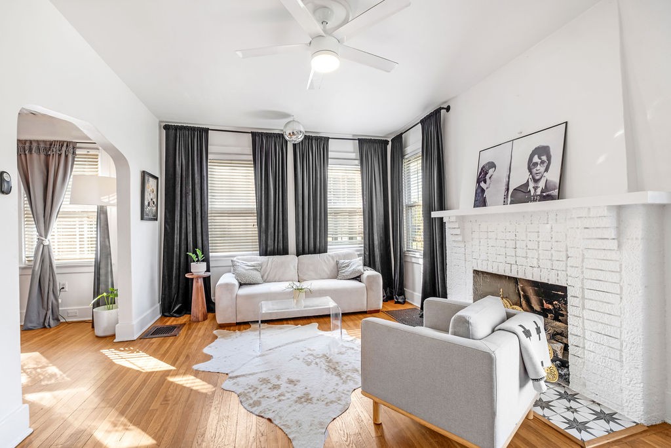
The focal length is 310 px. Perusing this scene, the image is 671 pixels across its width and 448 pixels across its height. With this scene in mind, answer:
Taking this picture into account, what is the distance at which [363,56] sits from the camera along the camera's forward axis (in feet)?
7.37

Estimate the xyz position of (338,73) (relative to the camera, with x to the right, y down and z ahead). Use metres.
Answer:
(0.03, -1.47, 3.03)

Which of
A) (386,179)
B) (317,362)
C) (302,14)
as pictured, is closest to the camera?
(302,14)

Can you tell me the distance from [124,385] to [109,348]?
3.20 ft

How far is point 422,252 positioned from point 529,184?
204 cm

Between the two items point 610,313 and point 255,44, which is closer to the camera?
point 610,313

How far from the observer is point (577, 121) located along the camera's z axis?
2.31 meters

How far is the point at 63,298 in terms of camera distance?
13.3 feet

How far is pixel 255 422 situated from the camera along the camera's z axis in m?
1.95

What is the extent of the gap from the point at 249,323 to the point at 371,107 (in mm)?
3133

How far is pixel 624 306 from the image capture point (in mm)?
1951

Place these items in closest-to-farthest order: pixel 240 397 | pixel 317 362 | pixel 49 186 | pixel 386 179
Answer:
pixel 240 397 < pixel 317 362 < pixel 49 186 < pixel 386 179

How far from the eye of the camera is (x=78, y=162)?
4.14 m

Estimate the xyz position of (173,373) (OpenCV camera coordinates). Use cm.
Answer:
(-135, 125, 260)

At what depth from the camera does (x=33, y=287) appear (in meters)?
3.73

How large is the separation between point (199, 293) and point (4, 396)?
92.2 inches

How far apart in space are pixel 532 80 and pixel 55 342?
5.35 metres

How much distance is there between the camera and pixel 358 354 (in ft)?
9.45

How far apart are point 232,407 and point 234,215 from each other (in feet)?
10.1

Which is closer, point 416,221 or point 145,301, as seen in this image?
point 145,301

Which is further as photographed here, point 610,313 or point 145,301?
point 145,301

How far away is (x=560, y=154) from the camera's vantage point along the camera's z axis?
2414mm

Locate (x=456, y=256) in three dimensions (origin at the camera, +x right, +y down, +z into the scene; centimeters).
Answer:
(139, 37, 358)
